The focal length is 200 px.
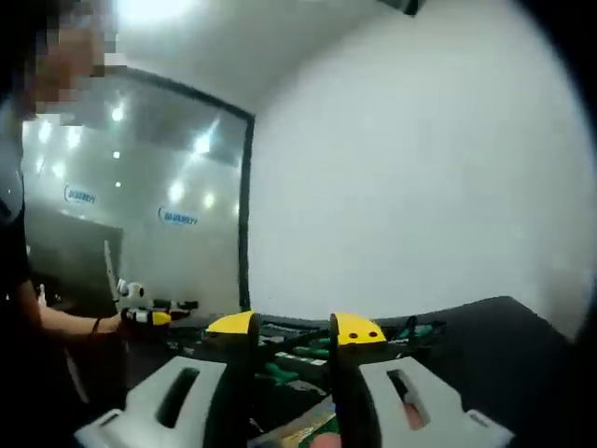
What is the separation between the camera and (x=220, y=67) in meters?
1.060

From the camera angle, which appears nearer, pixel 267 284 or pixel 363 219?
pixel 363 219

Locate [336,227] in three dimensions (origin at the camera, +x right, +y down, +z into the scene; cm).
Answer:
(15.4, 1.5, 75.7)

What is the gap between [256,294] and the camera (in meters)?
1.075

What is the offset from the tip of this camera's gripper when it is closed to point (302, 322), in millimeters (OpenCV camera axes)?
(11, 320, 554)

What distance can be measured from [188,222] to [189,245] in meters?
0.137

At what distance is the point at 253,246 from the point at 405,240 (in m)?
0.865

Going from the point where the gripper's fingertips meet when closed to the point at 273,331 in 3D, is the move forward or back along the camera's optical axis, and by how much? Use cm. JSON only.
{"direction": "forward", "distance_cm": 31.3}

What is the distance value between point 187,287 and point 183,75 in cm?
154.6

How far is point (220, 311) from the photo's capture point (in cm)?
101.6

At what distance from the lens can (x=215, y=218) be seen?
3.802ft

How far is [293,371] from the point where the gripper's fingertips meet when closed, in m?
0.161

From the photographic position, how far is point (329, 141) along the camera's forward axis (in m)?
0.847

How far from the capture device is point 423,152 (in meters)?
0.527

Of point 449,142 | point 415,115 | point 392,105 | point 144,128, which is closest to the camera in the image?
point 449,142

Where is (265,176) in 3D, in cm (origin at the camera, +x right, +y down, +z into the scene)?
(-19.6, -29.2, 120.2)

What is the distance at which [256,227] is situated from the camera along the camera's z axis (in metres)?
1.168

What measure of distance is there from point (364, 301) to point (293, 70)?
1.586 m

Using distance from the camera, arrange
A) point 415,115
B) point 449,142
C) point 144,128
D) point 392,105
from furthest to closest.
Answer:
point 144,128
point 392,105
point 415,115
point 449,142

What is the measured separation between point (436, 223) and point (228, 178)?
1.246m

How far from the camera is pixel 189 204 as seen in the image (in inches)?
41.51

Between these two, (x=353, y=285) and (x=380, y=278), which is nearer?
(x=380, y=278)

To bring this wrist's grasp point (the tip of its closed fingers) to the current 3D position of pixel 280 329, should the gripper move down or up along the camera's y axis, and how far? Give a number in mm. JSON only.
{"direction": "down", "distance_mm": 226}

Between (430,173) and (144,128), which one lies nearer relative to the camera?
(430,173)

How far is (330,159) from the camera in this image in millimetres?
829

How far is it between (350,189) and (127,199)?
113.6cm

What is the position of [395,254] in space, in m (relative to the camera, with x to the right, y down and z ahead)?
(0.313, 0.098, 0.568)
